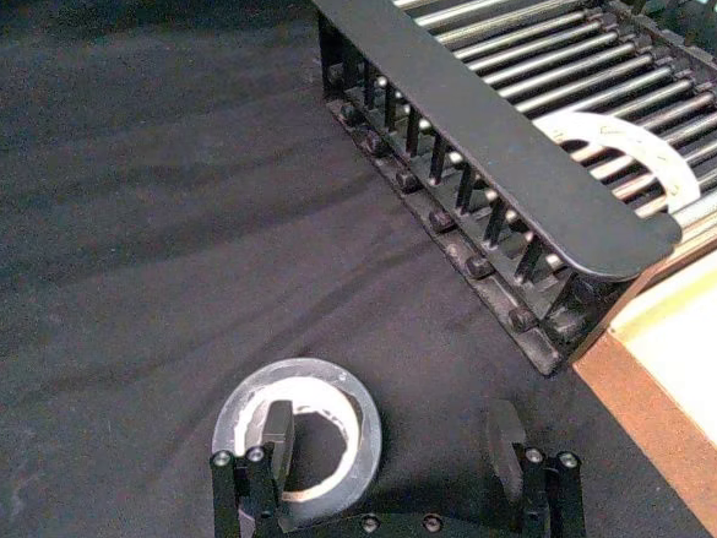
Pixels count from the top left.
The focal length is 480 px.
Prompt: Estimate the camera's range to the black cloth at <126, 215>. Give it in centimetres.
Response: about 26.7 centimeters

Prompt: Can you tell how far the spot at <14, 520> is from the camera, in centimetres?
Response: about 18.2 centimeters

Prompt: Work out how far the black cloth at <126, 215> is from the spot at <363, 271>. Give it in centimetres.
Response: about 13.6 centimeters

